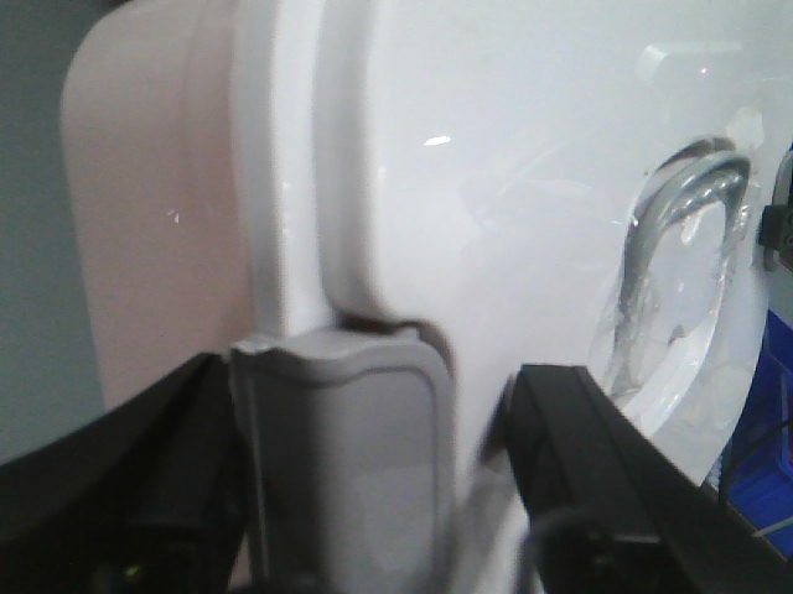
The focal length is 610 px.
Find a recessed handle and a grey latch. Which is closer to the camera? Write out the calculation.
Recessed handle: at (682, 248), depth ≈ 19.7 cm
Grey latch: at (341, 433), depth ≈ 8.4 cm
Compare the depths: 8.4 < 19.7
Answer: grey latch
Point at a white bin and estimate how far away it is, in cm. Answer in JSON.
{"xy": [496, 186], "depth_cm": 10.7}
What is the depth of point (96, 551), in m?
0.069
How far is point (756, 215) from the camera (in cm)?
25.1
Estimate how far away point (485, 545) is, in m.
0.124
